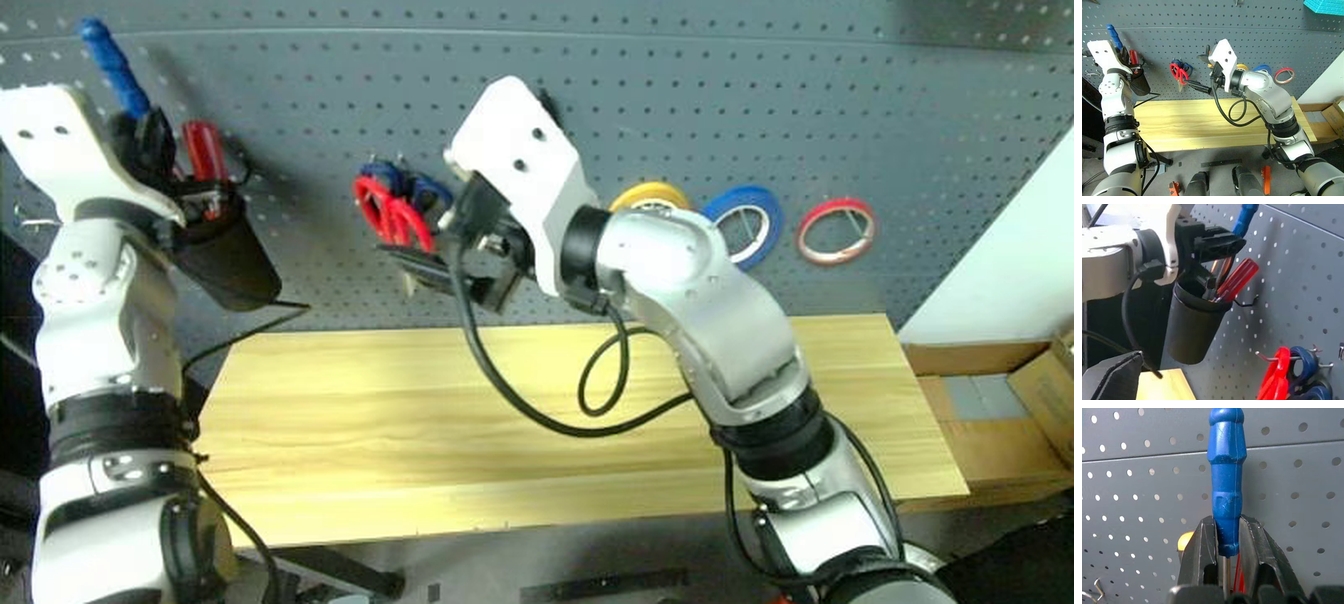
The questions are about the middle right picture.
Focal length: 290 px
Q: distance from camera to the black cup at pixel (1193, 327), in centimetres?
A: Roughly 37.7 centimetres
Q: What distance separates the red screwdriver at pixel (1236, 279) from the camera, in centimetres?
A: Roughly 36.8 centimetres
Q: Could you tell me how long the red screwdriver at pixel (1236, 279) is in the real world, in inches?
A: Roughly 2.5 inches
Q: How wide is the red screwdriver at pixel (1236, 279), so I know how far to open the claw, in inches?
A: Roughly 0.9 inches
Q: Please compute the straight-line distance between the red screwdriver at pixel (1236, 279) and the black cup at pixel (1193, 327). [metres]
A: Roughly 0.083 metres
